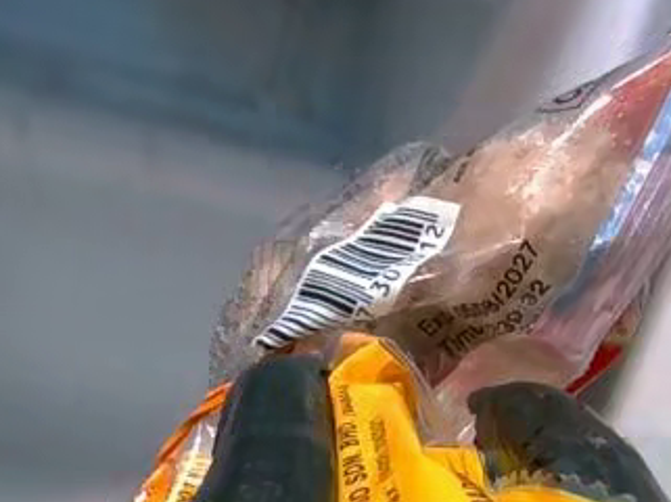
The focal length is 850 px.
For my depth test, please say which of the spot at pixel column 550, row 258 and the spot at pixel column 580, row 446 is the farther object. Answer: The spot at pixel column 550, row 258.
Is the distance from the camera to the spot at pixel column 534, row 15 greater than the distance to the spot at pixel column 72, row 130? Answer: Nope.
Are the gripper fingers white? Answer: No, they are dark, close to black.
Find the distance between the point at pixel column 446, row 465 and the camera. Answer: Looks like 2.8 inches.
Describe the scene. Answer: Two dark gripper fingers are at the bottom of the view, by crinkled clear plastic packaging and a yellow-orange wrapper with small dark print. The clear plastic carries a white barcode sticker and black printed text, with some red and blue areas toward the right. The background is a blurry grey.
